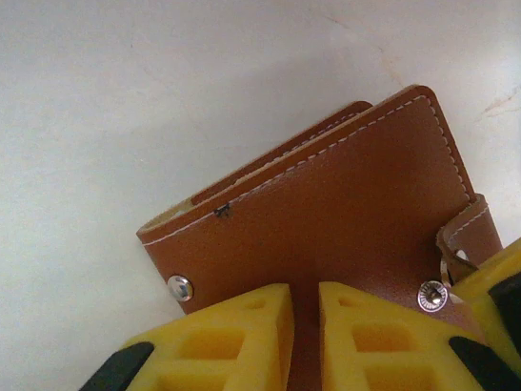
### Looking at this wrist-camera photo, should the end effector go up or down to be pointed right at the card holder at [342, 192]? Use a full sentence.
For the jaws to point directly at the card holder at [342, 192], the camera frame direction is up.

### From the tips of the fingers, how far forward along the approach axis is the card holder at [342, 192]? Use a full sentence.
Along where the gripper points, the separation between its tips and the card holder at [342, 192] is 1.0 cm.

